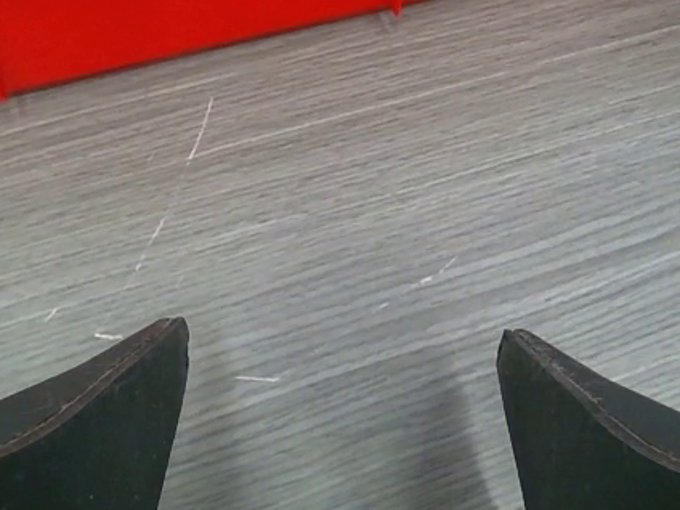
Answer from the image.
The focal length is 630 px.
Which one is more in the foreground, the spot at pixel (95,135) or the spot at pixel (489,448)?

the spot at pixel (489,448)

What distance is there between the spot at pixel (489,448) and the spot at pixel (408,438)?

0.9 inches

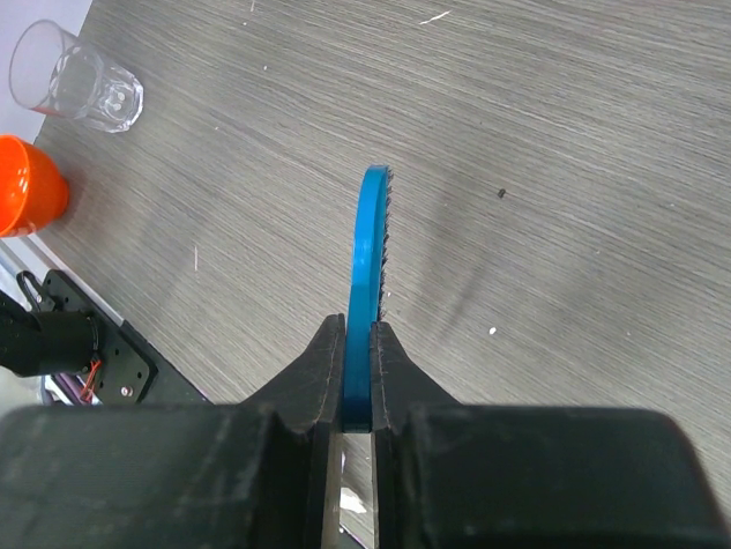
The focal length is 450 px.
Which one is more in the foreground, the spot at pixel (251,421) or the spot at pixel (657,49)?

the spot at pixel (251,421)

What distance is there between the spot at pixel (288,294) and the spot at pixel (251,421)?

13.6 inches

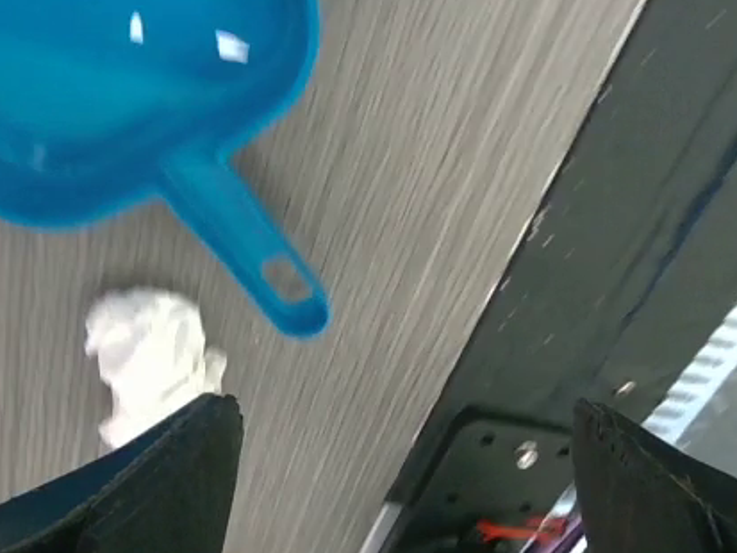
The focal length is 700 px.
Which one is more in the foreground, the spot at pixel (734,418) or the spot at pixel (99,56)?

the spot at pixel (99,56)

What distance is there between the spot at pixel (361,134) and the spot at pixel (132,343)?

4.1 inches

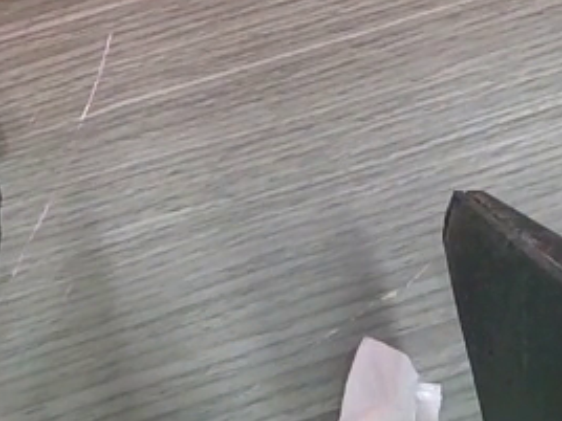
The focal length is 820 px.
What distance is there between the spot at pixel (462,187) and the spot at pixel (131,101)?

3.5 inches

